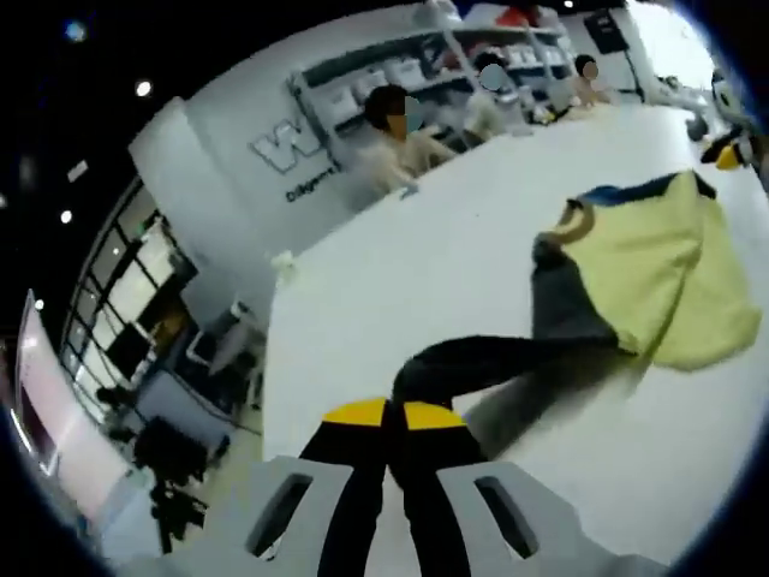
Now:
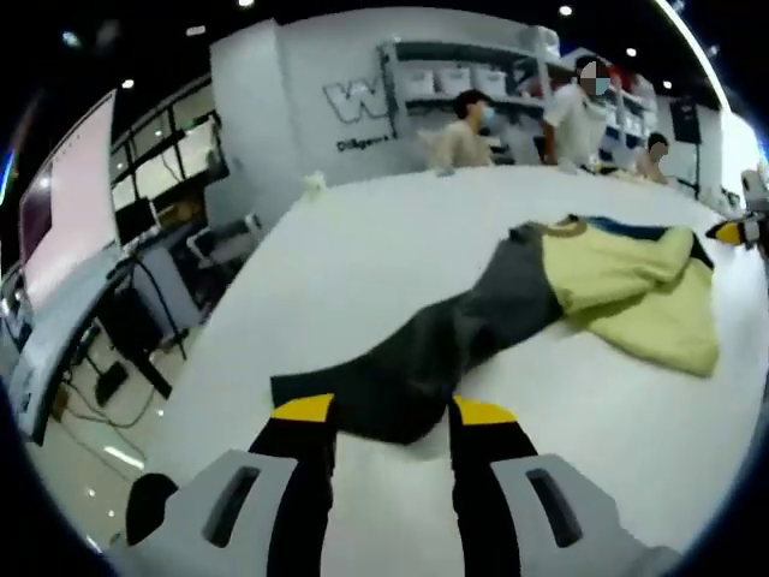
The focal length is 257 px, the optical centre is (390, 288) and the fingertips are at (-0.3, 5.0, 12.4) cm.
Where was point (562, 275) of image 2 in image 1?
[611, 303]
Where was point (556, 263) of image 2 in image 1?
[595, 288]
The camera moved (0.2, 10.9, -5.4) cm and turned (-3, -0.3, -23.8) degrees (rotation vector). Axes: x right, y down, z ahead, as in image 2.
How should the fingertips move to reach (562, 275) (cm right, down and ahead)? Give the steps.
Match in image 1: (611, 303)
Lens distortion: too large to triangulate
Depth by eye ≈ 24.3 cm
Right of the camera ≈ 19.5 cm
Down from the camera ≈ -1.5 cm
Offset = (right, down, depth) - fingertips = (19.5, -1.5, 24.3) - (-0.3, 5.0, 12.4) = (19.8, -6.5, 11.9) cm
Is that point where the fingertips would close? no
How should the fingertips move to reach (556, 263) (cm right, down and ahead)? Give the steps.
Match in image 1: (595, 288)
Lens distortion: too large to triangulate
Depth by eye ≈ 26.4 cm
Right of the camera ≈ 20.2 cm
Down from the camera ≈ -3.0 cm
Offset = (right, down, depth) - fingertips = (20.2, -3.0, 26.4) - (-0.3, 5.0, 12.4) = (20.5, -8.0, 14.0) cm
Is that point where the fingertips would close? no
